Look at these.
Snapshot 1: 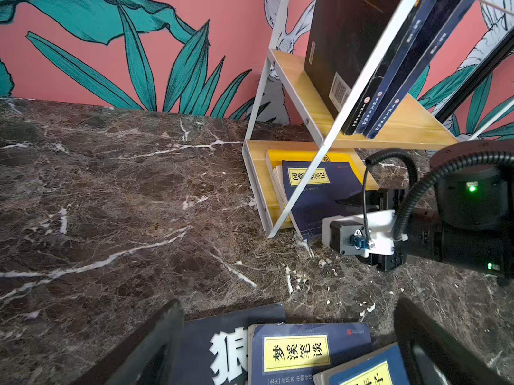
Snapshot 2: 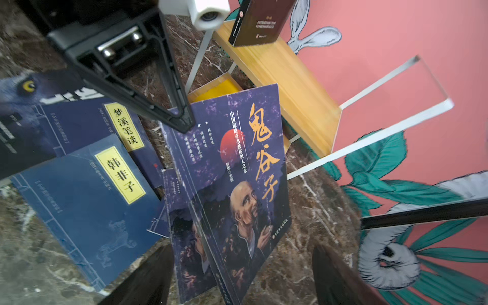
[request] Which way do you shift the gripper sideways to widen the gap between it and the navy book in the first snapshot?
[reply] Left.
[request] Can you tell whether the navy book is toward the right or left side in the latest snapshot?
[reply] Left.
